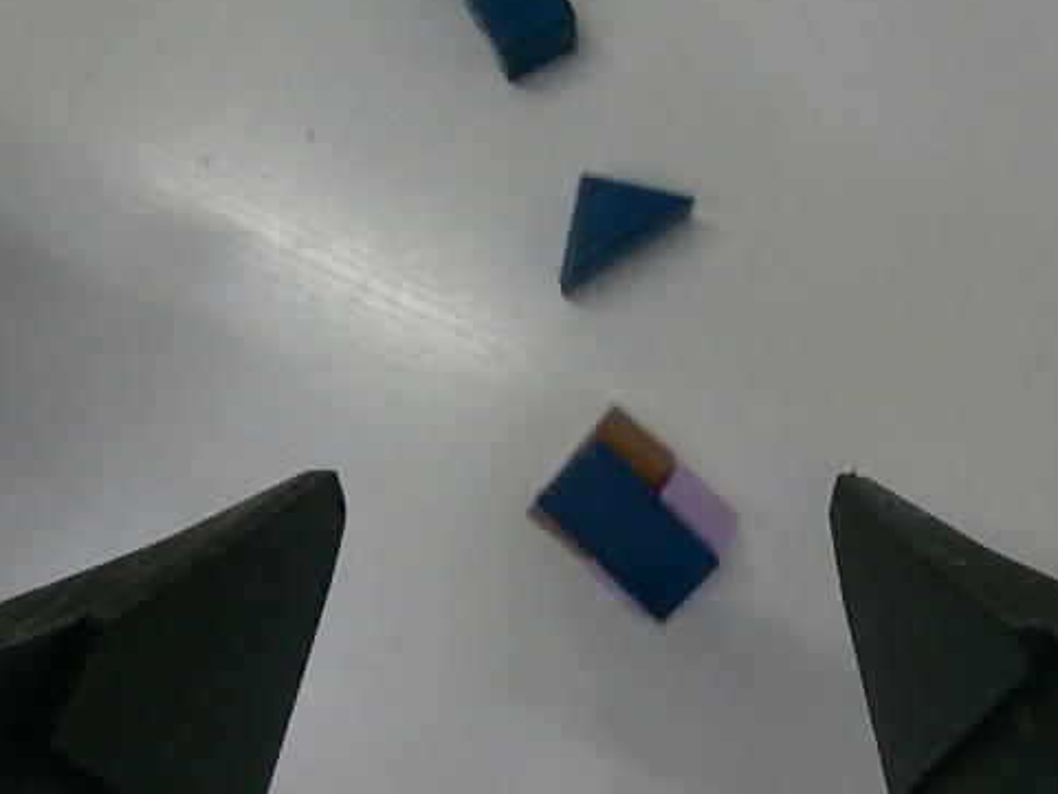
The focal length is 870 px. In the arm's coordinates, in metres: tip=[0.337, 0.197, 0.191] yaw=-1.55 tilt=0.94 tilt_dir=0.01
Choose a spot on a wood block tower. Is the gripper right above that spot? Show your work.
Wood block tower: at (634, 511)
Going straight down, the gripper lands at: (599, 468)
Gap right in the image ≈ 0.012 m
Gap up in the image ≈ -0.014 m
Image right, in the arm's axes = (cos(yaw), sin(yaw)) = (cos(-1.55), sin(-1.55)) = (0.021, -1.000)
Image up, in the arm's axes = (-sin(yaw), cos(yaw)) = (1.000, 0.021)
Move = gap right × image right + gap up × image up = 0.012 × (0.021, -1.000) + (-0.014) × (1.000, 0.021) = (-0.014, -0.012) m
Target = tip + move = (0.337, 0.197) + (-0.014, -0.012) = (0.323, 0.185) m
Distance to move = √((-0.014)² + (-0.012)²) = 0.018 m
Lined up (within 0.02 m)? 0.018 < 0.02, so yes
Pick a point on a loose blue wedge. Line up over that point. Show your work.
Loose blue wedge: at (616, 227)
Going straight down, the gripper lands at: (599, 468)
Gap right in the image ≈ 0.006 m
Gap up in the image ≈ 0.082 m
Image right, in the arm's axes = (cos(yaw), sin(yaw)) = (cos(-1.55), sin(-1.55)) = (0.021, -1.000)
Image up, in the arm's axes = (-sin(yaw), cos(yaw)) = (1.000, 0.021)
Move = gap right × image right + gap up × image up = 0.006 × (0.021, -1.000) + 0.082 × (1.000, 0.021) = (0.082, -0.004) m
Target = tip + move = (0.337, 0.197) + (0.082, -0.004) = (0.419, 0.193) m
Distance to move = √(0.082² + (-0.004)²) = 0.082 m
Already lined up (within 0.02 m)? 0.082 ≥ 0.02, so no
